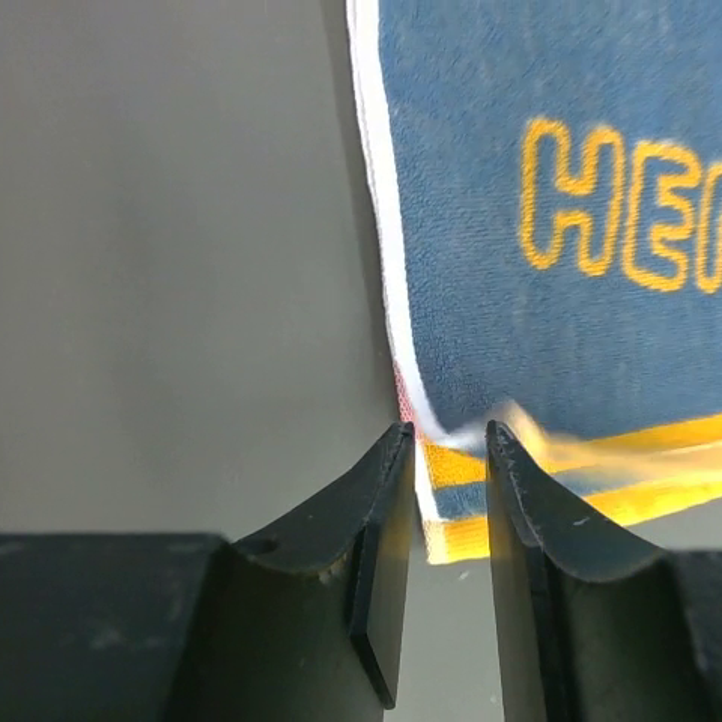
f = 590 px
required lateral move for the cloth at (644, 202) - right
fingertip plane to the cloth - 3.8 in
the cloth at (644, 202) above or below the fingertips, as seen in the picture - above
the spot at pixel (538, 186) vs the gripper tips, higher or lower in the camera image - higher
